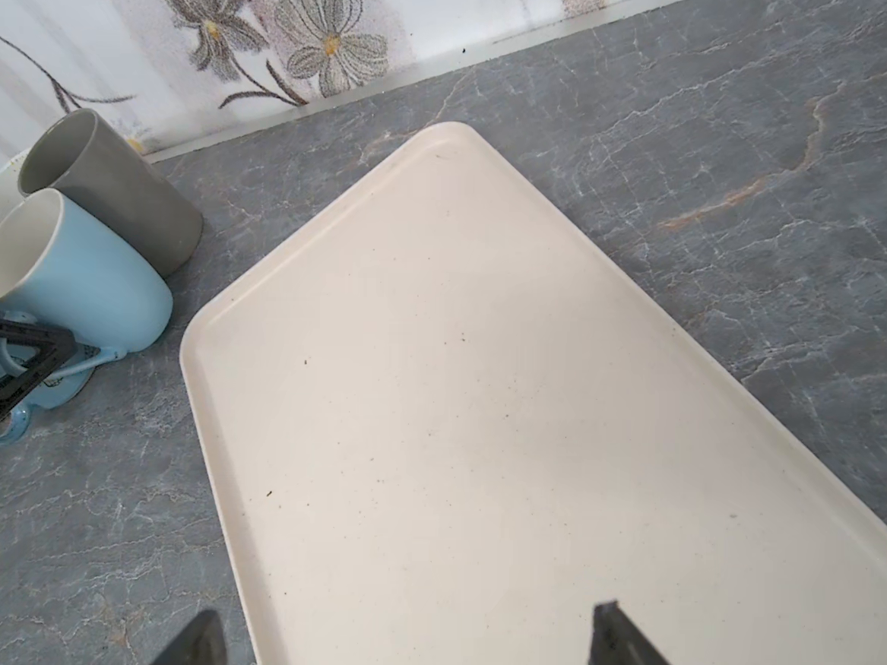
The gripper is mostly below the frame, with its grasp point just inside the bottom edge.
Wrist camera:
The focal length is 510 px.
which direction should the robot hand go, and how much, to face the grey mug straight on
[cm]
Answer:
left: 22 cm, up: 1 cm
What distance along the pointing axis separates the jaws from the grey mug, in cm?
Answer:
35 cm
